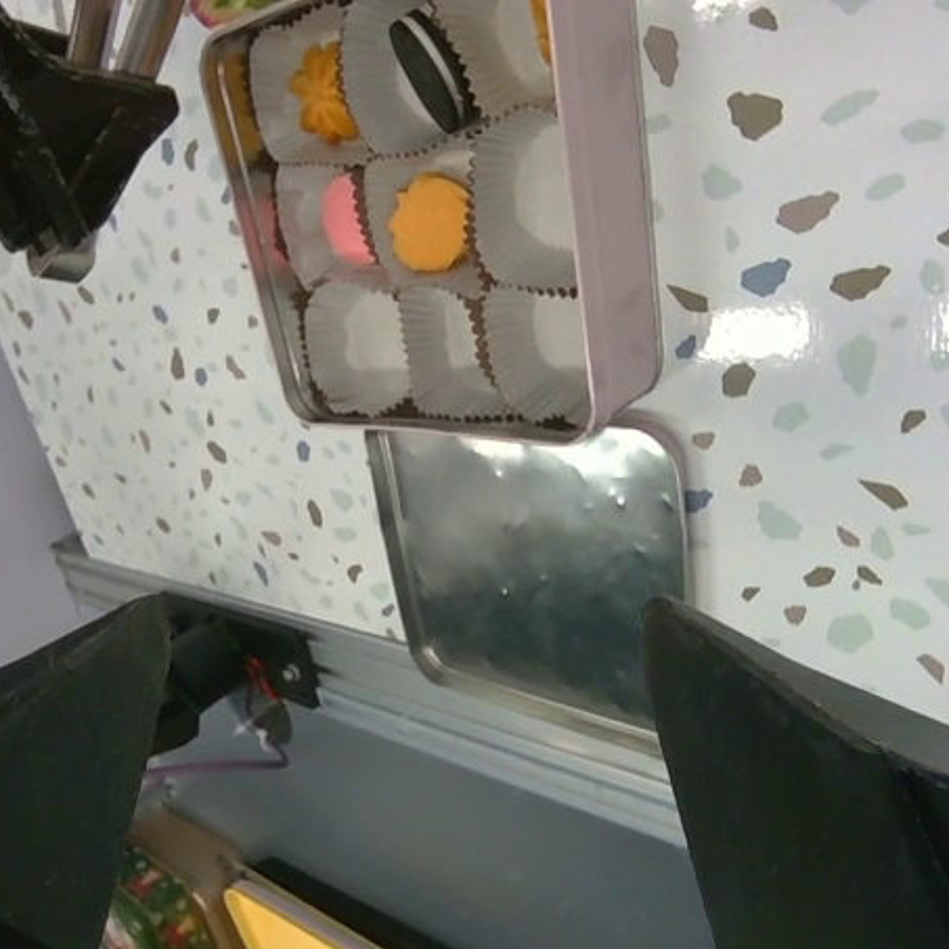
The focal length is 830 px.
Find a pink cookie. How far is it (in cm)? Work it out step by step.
Location: (340, 200)
Endpoints: (333, 183), (354, 264)
Span in the image = sqrt((354 - 333)^2 + (264 - 183)^2) = 84 px
Physical span: about 3.9 cm
Depth = focal length * physical span / span in the image = 830 * 3.9 / 84 = 38.5 cm
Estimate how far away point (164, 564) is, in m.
0.734
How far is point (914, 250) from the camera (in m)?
0.272
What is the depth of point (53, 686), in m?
0.103
